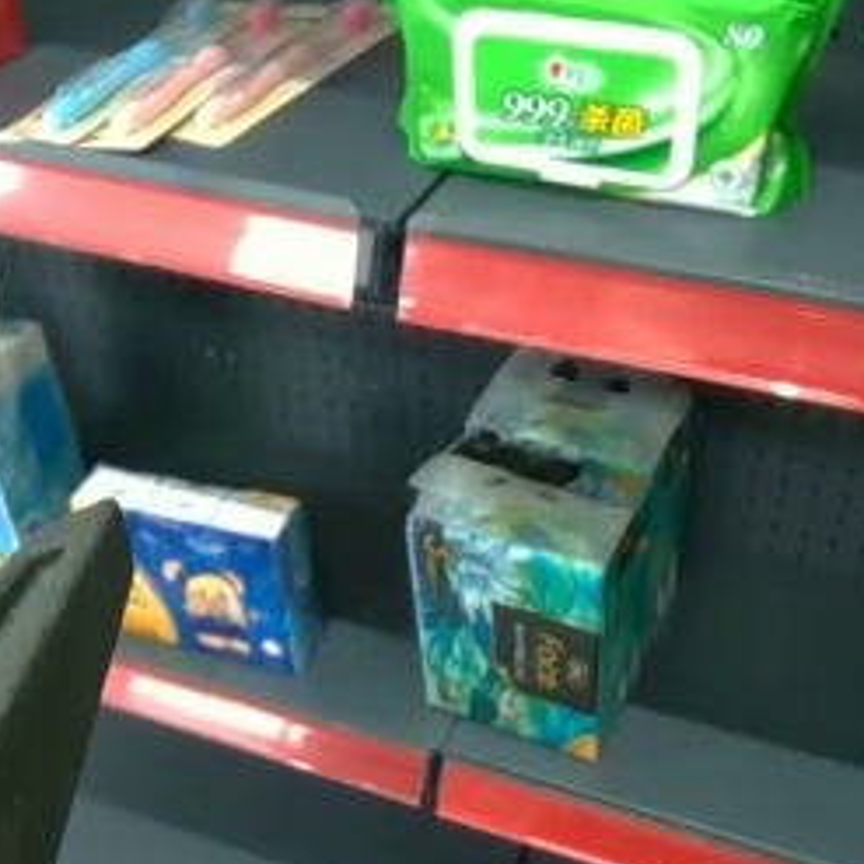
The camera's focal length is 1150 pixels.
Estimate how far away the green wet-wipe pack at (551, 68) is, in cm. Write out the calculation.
Physical size: about 18.1 cm
Edge pixels: (403, 58), (800, 87)
Size in the image = sqrt((800 - 403)^2 + (87 - 58)^2) = 398 px
Depth = focal length * physical size / size in the image = 1150 * 18.1 / 398 = 52.3 cm
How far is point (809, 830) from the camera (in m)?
0.753
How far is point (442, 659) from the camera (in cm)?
77.6
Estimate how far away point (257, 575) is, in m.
0.775
